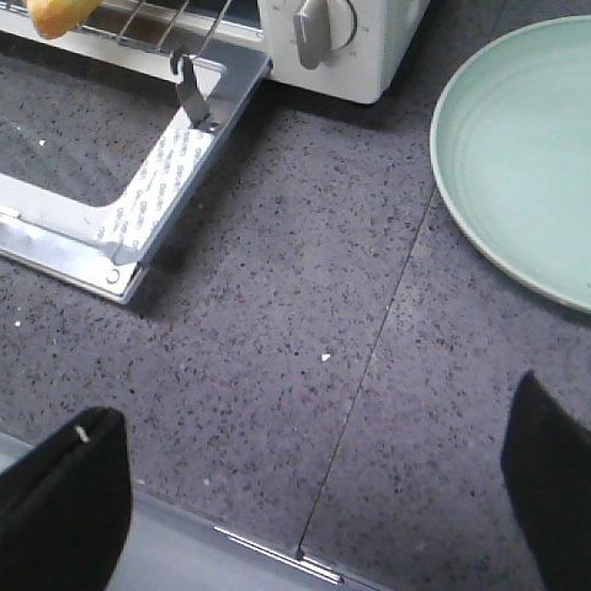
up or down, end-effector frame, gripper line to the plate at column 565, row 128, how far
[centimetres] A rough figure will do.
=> 3 cm up
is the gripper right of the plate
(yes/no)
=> No
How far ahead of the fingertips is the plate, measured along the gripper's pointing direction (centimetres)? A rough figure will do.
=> 26 cm
